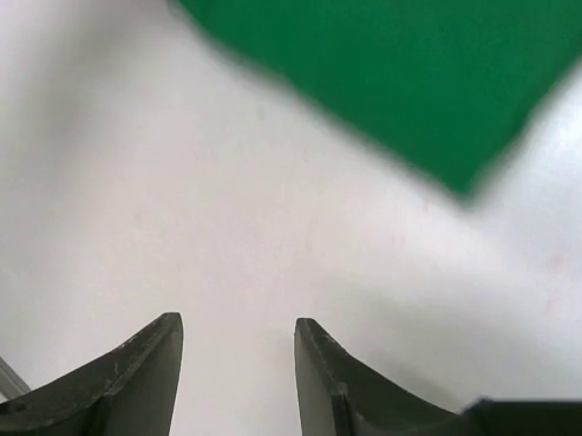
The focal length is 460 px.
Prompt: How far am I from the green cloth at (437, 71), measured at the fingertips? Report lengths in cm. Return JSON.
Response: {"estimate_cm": 18.0}

